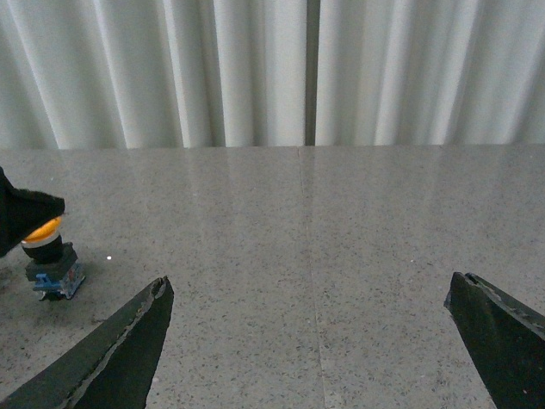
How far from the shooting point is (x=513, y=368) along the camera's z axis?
76mm

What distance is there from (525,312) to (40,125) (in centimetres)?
81.6

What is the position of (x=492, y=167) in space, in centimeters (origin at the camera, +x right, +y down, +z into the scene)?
(36.8, -6.2, 57.1)

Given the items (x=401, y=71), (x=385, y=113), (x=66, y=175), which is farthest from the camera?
(x=385, y=113)

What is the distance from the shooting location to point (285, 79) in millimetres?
616

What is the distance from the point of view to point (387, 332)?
28.0 cm

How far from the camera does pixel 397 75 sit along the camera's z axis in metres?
0.603

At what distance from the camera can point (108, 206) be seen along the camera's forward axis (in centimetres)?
46.3

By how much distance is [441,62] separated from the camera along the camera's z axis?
60.9 cm

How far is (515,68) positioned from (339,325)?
1.976 ft

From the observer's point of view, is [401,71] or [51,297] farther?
[401,71]

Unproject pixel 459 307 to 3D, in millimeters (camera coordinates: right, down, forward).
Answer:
(53, 29, 96)

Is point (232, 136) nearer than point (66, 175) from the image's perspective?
No

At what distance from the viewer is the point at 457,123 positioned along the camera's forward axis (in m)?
0.670

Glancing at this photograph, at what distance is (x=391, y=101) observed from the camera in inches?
24.62

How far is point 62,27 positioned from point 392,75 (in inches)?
22.59

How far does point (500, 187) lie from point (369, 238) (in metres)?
0.264
